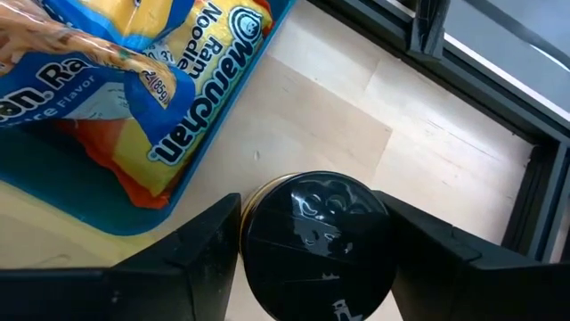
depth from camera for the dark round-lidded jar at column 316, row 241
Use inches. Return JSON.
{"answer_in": 3.2}
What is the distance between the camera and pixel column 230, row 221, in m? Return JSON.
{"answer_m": 0.086}
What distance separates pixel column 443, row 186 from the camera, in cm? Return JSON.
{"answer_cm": 21.7}
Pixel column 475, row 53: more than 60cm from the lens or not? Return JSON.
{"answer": false}
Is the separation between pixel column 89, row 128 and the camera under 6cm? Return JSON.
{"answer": false}
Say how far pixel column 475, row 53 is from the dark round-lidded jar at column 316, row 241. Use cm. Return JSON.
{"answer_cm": 22.3}
